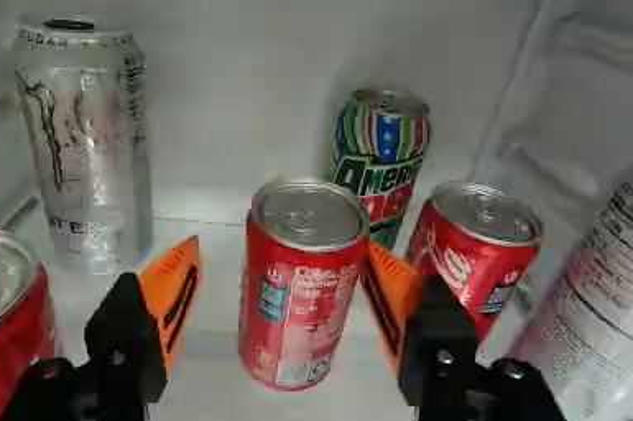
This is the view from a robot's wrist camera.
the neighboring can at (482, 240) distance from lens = 7.1 inches
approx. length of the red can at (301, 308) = 4.3 inches
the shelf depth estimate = 8.2 inches
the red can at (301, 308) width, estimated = 2.0 inches
